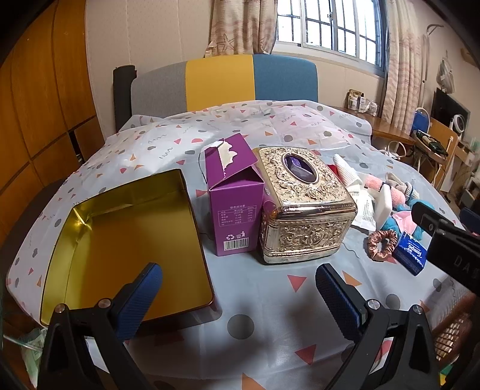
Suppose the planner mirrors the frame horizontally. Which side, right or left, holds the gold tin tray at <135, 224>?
Right.

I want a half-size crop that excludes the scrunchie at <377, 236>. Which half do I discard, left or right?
Right.

